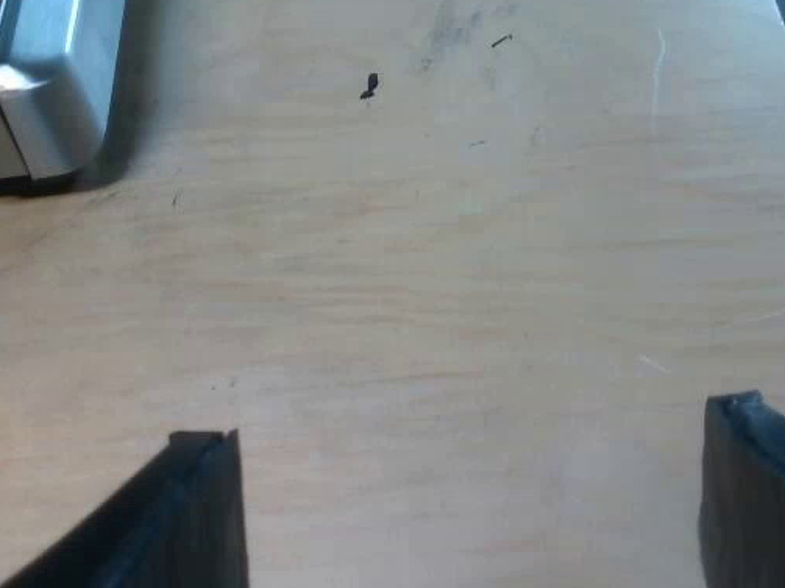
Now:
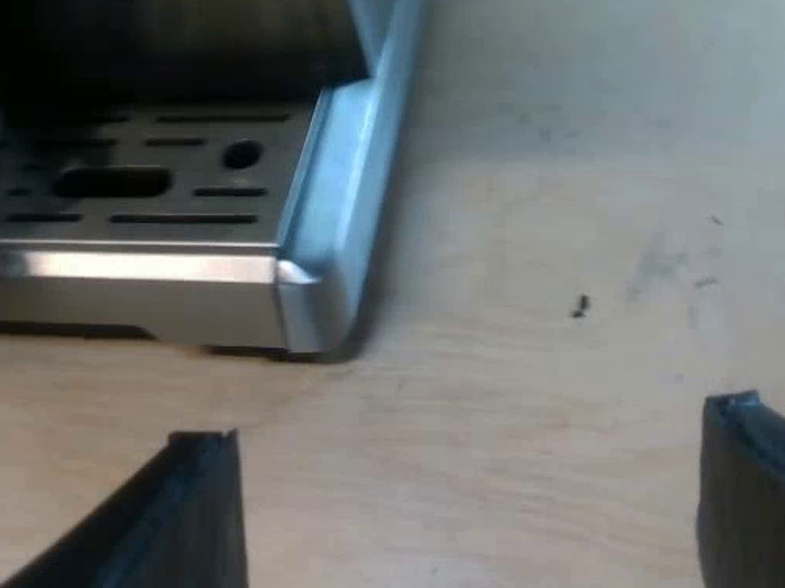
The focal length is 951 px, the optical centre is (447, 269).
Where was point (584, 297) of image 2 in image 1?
[373, 75]
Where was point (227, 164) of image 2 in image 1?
out of view
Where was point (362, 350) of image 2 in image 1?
[126, 169]
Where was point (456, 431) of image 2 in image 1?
[243, 236]
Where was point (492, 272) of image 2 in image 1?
[268, 64]
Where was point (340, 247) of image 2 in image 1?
[70, 43]
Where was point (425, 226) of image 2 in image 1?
[187, 27]
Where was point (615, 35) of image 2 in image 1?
out of view
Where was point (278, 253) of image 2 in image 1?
out of view
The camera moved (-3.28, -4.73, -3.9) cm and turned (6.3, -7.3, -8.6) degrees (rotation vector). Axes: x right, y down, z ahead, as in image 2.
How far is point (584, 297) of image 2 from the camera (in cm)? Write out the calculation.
Same point in image 1: (373, 75)
Lens distortion: small
With the camera's turn undone = (373, 75) rotated by (-6.3, 7.3, 8.6) degrees = (516, 182)
Shift in y = 182 - 297 = -115 px
Pixels from centre = 182 - 269 = -87 px
Depth = (focal length × move down - pixels from centre × move ahead) / shift = (951 × (-4.73) - (-87) × (-3.9)) / (-115) = (-4498.23 - 339.3) / (-115) = -4837.53 / (-115) = 42.1 cm
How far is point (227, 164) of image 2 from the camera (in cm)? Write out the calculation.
Same point in image 1: out of view, so can't triangulate
Depth by eye ≈ 42.9 cm
